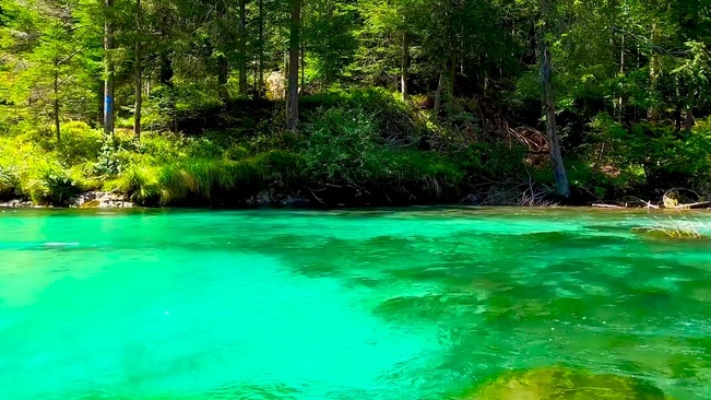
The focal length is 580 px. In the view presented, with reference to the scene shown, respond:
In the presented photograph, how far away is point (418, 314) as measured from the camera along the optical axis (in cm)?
734

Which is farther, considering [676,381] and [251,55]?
[251,55]

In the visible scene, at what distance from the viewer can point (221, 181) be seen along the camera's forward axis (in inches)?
746

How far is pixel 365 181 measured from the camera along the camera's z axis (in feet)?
66.3

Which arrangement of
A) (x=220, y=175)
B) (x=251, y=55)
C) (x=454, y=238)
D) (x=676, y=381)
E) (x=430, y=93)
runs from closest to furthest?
(x=676, y=381)
(x=454, y=238)
(x=220, y=175)
(x=251, y=55)
(x=430, y=93)

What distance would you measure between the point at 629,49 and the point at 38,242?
22572 millimetres

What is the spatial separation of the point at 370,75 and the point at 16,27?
44.6 feet

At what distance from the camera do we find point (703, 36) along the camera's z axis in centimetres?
2259

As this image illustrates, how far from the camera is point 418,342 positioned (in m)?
6.29

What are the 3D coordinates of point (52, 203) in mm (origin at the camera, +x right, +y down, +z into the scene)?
(-9123, 103, 18534)

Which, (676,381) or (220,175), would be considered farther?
(220,175)

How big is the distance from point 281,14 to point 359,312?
17.8 meters

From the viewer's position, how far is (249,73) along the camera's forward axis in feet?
93.6

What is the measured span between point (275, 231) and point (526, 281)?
7.25 meters

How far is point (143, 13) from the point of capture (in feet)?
65.5

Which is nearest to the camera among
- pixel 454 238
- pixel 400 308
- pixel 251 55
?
pixel 400 308

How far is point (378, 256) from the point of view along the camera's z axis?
1119 cm

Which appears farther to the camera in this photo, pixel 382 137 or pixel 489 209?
pixel 382 137

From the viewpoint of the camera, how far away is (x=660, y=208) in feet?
60.9

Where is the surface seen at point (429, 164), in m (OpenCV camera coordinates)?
(2.74, -1.30, 21.05)

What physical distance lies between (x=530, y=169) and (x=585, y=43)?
607 centimetres

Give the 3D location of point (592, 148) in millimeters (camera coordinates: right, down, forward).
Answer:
(9789, -2141, 23140)

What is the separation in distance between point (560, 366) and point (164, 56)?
69.2 ft
